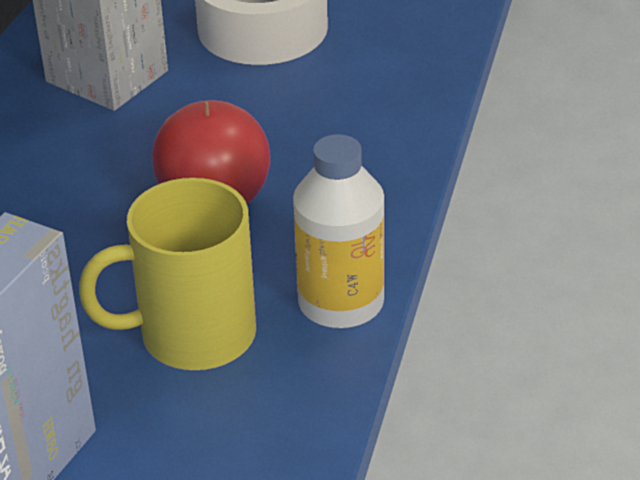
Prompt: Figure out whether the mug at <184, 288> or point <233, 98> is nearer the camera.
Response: The mug at <184, 288>

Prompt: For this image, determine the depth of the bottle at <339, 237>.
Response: 104.8 centimetres

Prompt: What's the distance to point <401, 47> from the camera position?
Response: 135.0 centimetres

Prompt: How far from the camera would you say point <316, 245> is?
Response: 105.8 centimetres

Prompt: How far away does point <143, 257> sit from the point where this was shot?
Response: 102.4 centimetres

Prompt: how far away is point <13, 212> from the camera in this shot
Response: 120.1 centimetres

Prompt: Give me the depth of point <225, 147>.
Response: 114.1 centimetres

